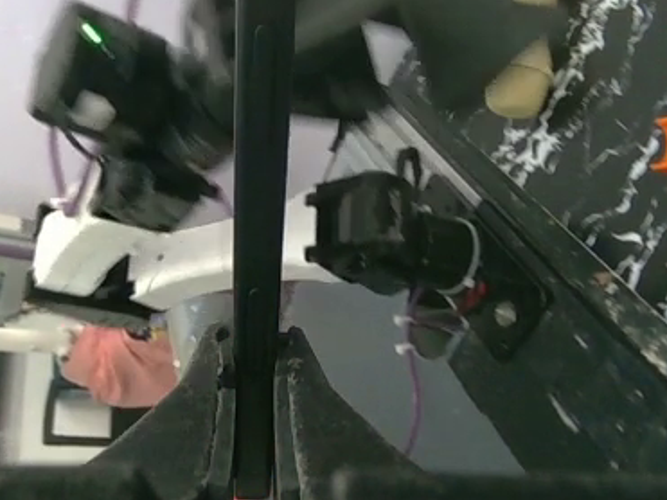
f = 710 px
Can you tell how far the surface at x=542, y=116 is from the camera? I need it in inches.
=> 22.6 inches.
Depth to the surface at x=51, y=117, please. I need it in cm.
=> 33.6 centimetres.
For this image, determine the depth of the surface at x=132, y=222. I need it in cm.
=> 44.7 centimetres.
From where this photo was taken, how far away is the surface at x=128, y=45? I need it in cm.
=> 33.0 centimetres.
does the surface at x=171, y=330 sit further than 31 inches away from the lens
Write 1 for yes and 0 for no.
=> 1
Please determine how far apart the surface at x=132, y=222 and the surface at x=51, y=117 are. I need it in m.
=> 0.121 metres.
